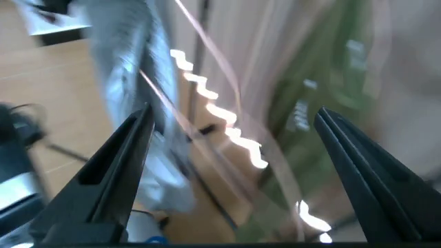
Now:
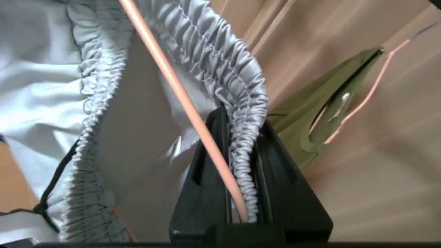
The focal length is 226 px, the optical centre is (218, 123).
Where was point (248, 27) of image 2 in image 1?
[261, 13]
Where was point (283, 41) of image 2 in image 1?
[296, 15]
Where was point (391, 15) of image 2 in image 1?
out of view
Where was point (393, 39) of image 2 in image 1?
out of view
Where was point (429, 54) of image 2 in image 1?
out of view
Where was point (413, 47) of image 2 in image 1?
out of view
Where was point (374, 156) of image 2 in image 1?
[413, 98]
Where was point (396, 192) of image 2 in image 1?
out of view
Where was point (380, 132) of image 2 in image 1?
[412, 73]
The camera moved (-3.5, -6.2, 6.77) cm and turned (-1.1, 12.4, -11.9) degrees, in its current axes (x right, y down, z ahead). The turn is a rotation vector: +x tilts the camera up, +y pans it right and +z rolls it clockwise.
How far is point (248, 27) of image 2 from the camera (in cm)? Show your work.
In image 1: (261, 13)
Lens distortion: small
With the camera's turn undone = (261, 13) rotated by (1.1, -12.4, 11.9) degrees = (234, 17)
Disparity in x = 234 - 248 = -14 px
Pixels from centre = 234 - 218 = 16 px
Depth = (focal length · move right - pixels from centre · move ahead) / disparity = (226 · (-3.5) - 16 · 6.77) / (-14) = (-791 - 108.32) / (-14) = -899.32 / (-14) = 64.2 cm
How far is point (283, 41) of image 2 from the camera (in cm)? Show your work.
In image 1: (296, 15)
Lens distortion: small
With the camera's turn undone = (296, 15) rotated by (1.1, -12.4, 11.9) degrees = (265, 29)
Disparity in x = 265 - 283 = -18 px
Pixels from centre = 265 - 218 = 47 px
Depth = (focal length · move right - pixels from centre · move ahead) / disparity = (226 · (-3.5) - 47 · 6.77) / (-18) = (-791 - 318.19) / (-18) = -1109.19 / (-18) = 61.6 cm
